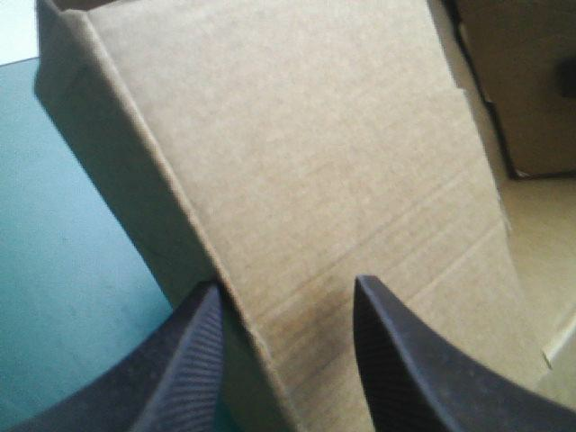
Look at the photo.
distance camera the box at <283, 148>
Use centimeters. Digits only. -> 12.6
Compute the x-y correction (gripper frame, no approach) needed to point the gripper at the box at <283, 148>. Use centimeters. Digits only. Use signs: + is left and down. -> [0.2, -3.9]
